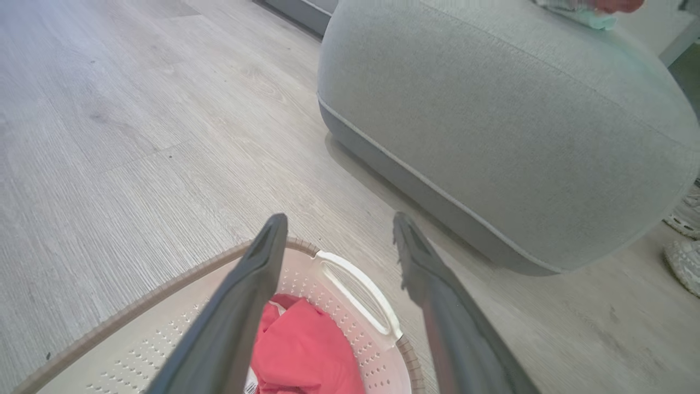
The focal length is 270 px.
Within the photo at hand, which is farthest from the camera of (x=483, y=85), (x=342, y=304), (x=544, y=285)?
(x=544, y=285)

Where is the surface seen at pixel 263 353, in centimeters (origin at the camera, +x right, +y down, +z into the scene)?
(-8.7, 17.1, 27.2)

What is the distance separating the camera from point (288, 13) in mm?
1080

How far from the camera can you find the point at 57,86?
22.12 inches

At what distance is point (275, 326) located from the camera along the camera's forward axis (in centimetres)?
29.5

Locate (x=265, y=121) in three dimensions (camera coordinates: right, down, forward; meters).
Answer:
(-0.200, -0.163, 0.649)

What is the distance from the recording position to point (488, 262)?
0.537 meters

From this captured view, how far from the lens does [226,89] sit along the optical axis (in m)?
0.696

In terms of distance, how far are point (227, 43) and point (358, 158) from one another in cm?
62.2

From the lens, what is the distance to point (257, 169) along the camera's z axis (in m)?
0.548

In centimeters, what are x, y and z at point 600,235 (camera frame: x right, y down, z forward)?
(33.7, 6.2, 34.1)

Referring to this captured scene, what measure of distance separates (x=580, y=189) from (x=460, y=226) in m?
0.193

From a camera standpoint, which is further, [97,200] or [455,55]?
[97,200]

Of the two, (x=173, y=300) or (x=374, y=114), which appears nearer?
(x=173, y=300)

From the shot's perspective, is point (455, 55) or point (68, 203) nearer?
point (455, 55)

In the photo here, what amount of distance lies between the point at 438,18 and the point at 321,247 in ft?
1.291

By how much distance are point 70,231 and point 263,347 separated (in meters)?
0.360

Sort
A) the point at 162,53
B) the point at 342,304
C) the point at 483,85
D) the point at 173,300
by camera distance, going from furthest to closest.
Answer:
the point at 162,53, the point at 483,85, the point at 342,304, the point at 173,300

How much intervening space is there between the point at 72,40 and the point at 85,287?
75.4cm

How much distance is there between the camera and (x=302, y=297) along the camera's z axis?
1.109 ft

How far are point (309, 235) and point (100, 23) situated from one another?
949 mm

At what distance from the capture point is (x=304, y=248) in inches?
11.43

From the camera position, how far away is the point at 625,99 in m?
0.282
